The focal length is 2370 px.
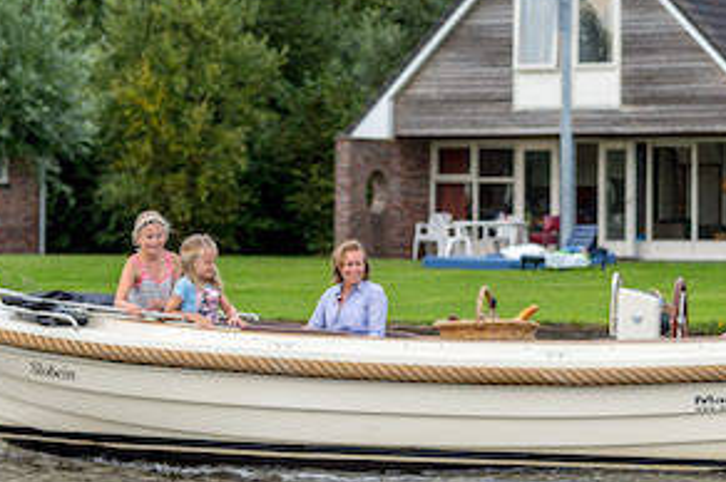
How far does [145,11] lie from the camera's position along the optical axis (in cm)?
5061

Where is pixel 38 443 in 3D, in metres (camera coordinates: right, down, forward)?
(-2.38, 1.49, 17.52)

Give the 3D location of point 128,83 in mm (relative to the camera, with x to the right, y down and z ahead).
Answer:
(-4857, -3266, 49062)

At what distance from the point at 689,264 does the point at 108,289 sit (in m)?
11.8

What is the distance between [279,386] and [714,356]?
299 centimetres

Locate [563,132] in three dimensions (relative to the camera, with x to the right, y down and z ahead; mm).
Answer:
(3527, -1905, 41633)

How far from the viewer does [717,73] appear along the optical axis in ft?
136

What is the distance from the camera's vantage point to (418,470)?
16.5 m

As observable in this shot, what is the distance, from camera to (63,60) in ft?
120

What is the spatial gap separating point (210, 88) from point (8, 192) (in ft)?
15.2

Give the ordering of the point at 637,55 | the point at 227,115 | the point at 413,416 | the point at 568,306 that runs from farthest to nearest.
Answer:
the point at 227,115, the point at 637,55, the point at 568,306, the point at 413,416

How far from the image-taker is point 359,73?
54.1m

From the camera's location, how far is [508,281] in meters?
35.2

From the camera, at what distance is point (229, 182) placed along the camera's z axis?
48.7 metres

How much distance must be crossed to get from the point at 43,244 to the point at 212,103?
460cm

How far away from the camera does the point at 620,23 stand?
42460 mm

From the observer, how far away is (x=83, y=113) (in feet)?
122

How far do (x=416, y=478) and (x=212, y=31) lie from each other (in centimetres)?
3412

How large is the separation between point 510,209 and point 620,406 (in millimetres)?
30057

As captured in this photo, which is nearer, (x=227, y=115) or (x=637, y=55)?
(x=637, y=55)

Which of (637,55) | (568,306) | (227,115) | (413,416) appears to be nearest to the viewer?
(413,416)

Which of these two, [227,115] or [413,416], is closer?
[413,416]

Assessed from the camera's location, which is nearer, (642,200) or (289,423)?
(289,423)
